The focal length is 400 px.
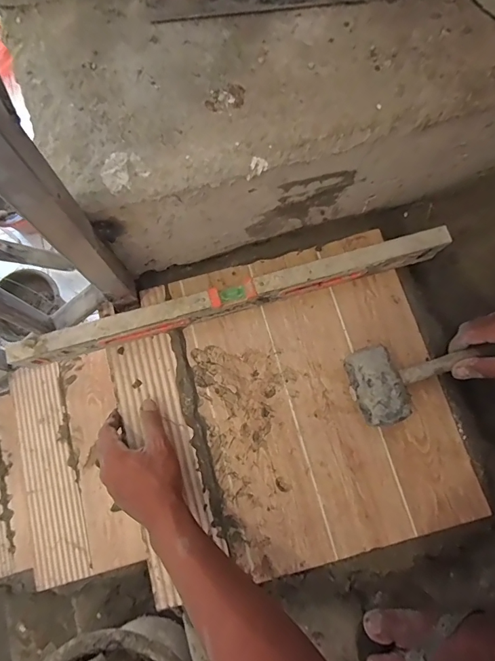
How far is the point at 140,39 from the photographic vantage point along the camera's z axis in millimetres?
403

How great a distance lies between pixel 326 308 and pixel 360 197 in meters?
0.15

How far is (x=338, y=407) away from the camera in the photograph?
53.5 cm

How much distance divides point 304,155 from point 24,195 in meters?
0.26

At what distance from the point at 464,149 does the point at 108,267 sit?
0.45m

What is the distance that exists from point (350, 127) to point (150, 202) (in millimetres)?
213

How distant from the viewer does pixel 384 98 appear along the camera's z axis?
0.39m

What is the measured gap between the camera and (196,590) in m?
0.38

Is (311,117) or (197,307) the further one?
(197,307)

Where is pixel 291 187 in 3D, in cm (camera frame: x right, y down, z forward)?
(4.9, -16.5, 45.2)

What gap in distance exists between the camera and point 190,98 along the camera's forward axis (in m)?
0.39

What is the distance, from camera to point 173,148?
375 mm

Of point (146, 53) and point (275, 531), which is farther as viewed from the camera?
point (275, 531)

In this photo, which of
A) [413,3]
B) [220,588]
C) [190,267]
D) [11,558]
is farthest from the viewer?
[11,558]

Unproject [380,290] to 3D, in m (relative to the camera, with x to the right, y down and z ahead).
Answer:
(0.185, -0.059, 0.567)

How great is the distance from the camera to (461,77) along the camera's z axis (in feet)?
1.32

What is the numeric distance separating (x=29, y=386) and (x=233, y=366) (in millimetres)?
469

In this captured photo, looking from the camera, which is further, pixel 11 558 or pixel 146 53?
pixel 11 558

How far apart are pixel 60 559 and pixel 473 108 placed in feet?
2.92

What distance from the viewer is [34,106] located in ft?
1.25

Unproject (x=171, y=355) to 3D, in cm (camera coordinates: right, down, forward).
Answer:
(-10.7, 3.3, 54.3)

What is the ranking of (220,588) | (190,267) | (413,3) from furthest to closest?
(190,267) > (413,3) > (220,588)

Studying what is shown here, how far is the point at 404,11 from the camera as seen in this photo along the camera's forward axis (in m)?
0.42
